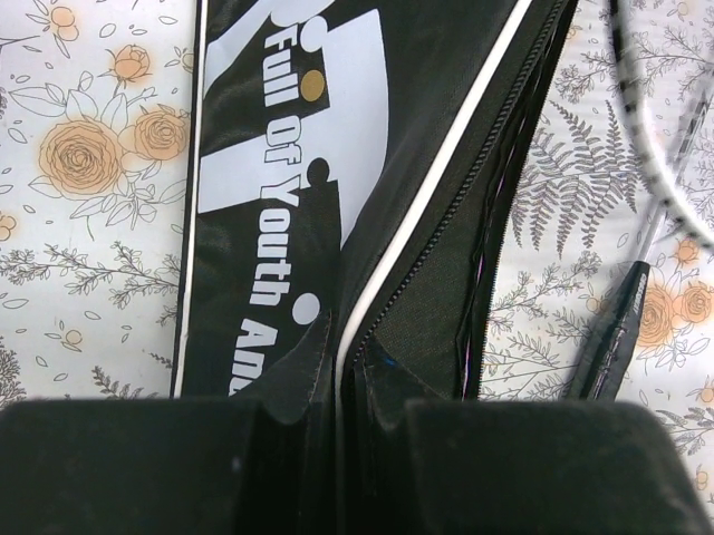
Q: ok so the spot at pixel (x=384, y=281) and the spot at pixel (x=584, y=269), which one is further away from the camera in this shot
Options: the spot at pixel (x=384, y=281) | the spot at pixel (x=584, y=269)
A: the spot at pixel (x=584, y=269)
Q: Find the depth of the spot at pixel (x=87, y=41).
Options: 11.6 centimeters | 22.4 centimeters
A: 22.4 centimeters
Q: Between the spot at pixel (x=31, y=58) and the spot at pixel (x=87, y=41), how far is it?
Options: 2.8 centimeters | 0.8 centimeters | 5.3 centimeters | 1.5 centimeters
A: 2.8 centimeters
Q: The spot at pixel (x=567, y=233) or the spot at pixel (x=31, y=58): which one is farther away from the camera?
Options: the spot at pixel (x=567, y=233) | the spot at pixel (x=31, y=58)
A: the spot at pixel (x=567, y=233)
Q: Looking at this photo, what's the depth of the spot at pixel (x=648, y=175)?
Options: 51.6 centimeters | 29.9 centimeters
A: 29.9 centimeters
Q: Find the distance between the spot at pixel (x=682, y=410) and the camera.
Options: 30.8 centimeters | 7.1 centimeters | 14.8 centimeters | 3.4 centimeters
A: 30.8 centimeters
